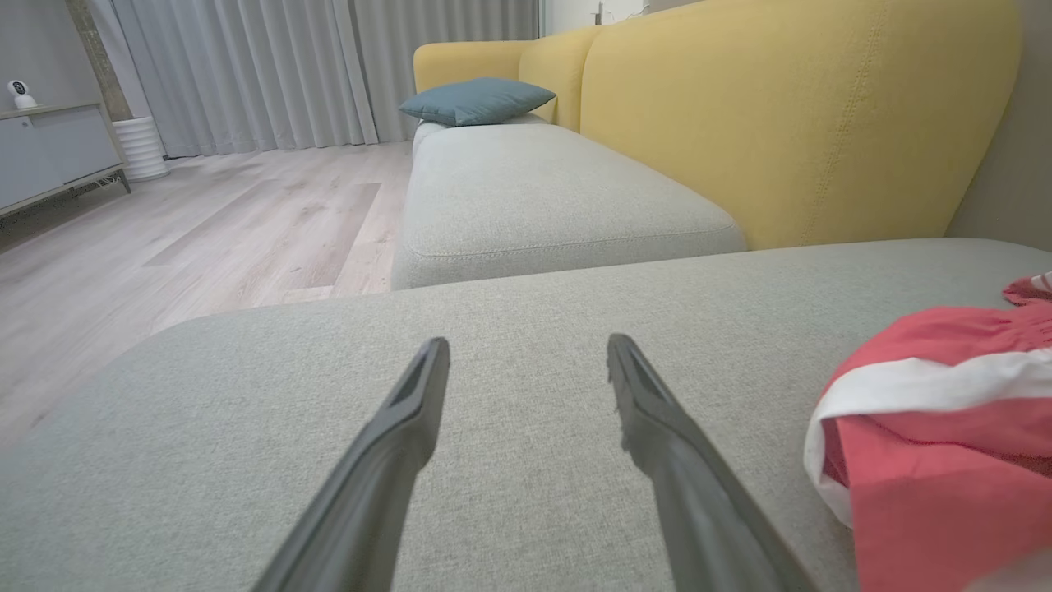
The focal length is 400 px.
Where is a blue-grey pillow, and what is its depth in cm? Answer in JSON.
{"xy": [480, 101], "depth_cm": 149.9}
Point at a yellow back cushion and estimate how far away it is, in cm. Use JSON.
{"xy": [812, 108], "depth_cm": 53.9}
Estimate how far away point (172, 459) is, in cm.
22.0
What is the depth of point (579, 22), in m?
2.218
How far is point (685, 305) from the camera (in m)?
0.330
